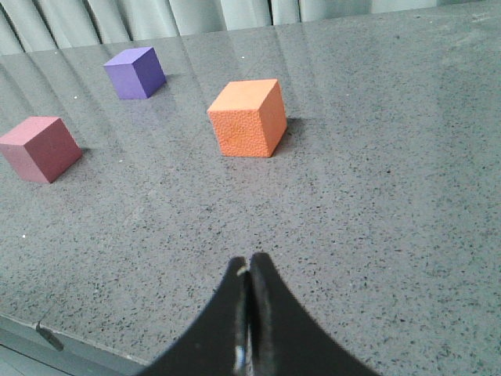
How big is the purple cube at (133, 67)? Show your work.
Physical span ≈ 8.2 cm
Edges: (125, 50), (148, 97)
Apparent span = √((148 - 125)² + (97 - 50)²) = 52 px
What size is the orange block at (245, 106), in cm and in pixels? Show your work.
Physical span ≈ 8.3 cm
Edges: (244, 80), (249, 155)
Apparent span = √((249 - 244)² + (155 - 80)²) = 75 px
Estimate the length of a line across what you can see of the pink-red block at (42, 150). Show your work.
Physical span ≈ 7.9 cm
Edges: (22, 122), (59, 175)
Apparent span = √((59 - 22)² + (175 - 122)²) = 65 px
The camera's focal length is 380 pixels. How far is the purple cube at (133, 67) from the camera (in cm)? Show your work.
Depth = focal length × physical span / apparent span = 380 × 8.2 / 52 = 59.9 cm
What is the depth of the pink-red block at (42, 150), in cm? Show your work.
Depth = focal length × physical span / apparent span = 380 × 7.9 / 65 = 46.2 cm
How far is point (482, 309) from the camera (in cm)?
23.4
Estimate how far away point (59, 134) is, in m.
0.472
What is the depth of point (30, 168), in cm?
46.2
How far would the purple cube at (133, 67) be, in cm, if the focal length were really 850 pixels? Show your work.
Depth = focal length × physical span / apparent span = 850 × 8.2 / 52 = 134.0 cm
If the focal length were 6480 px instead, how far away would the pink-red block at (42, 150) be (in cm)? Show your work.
Depth = focal length × physical span / apparent span = 6480 × 7.9 / 65 = 787.6 cm
